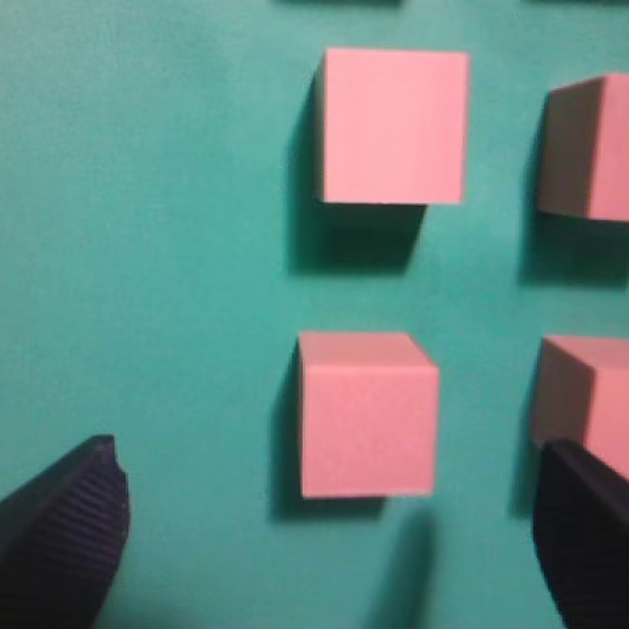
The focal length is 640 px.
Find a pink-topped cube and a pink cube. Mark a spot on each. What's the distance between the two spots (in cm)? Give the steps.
Pink-topped cube: pixel (391, 105), depth ≈ 13.0 cm
Pink cube: pixel (367, 385), depth ≈ 14.2 cm
Difference in the image plane ≈ 5.9 cm
Depth difference = 14.2 - 13.0 = 1.2 cm
Distance = √(difference in the image plane² + depth difference²) = √(5.9² + 1.2²) = 6.0 cm
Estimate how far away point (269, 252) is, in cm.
16.0
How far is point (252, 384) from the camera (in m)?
0.167
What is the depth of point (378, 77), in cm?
12.8
